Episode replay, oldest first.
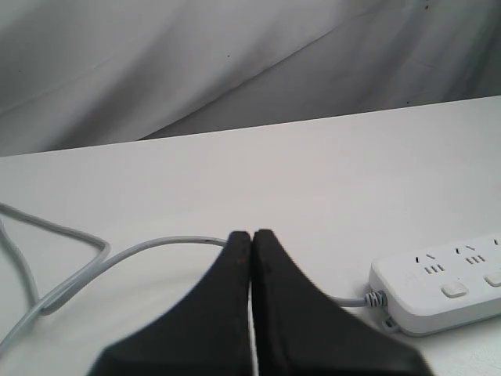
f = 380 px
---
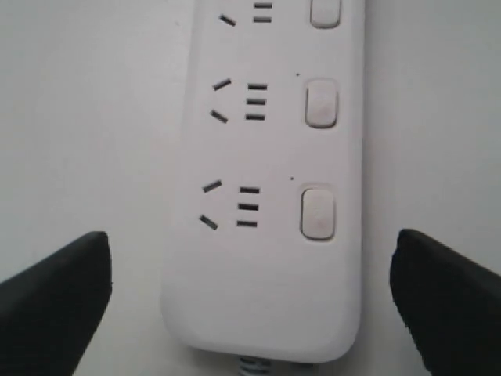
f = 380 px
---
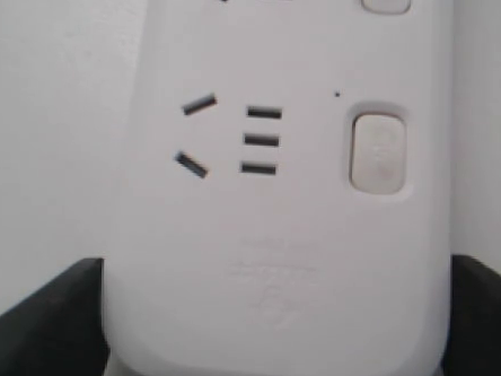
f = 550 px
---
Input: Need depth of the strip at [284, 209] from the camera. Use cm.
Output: Estimated at 11.3 centimetres.
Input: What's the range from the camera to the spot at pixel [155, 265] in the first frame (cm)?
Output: It's about 39.3 centimetres away.
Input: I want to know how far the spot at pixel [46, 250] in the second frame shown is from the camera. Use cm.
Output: Roughly 17.4 centimetres.
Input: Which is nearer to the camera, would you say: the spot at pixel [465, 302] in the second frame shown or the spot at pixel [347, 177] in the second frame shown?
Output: The spot at pixel [465, 302] in the second frame shown is closer.
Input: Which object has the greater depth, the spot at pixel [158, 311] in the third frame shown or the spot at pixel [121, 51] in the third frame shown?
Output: Farther: the spot at pixel [121, 51] in the third frame shown
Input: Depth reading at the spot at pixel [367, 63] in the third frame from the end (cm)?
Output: Around 101.1 centimetres.
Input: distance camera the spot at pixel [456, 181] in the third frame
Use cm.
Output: Roughly 14.4 centimetres from the viewpoint.
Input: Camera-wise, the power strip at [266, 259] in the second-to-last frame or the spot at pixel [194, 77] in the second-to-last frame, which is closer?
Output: The power strip at [266, 259] in the second-to-last frame, I think.
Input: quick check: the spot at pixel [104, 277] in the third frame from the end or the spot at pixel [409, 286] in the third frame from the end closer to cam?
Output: I'd say the spot at pixel [409, 286] in the third frame from the end.
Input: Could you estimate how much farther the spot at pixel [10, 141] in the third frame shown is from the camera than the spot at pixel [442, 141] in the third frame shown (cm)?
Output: Something like 3.2 centimetres.
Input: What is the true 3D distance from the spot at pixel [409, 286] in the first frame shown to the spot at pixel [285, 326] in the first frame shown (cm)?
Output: Close to 29.1 centimetres.
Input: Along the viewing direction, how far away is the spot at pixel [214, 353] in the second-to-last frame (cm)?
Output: The depth is 15.7 centimetres.
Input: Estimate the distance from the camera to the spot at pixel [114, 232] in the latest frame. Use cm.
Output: Somewhere near 11.4 centimetres.
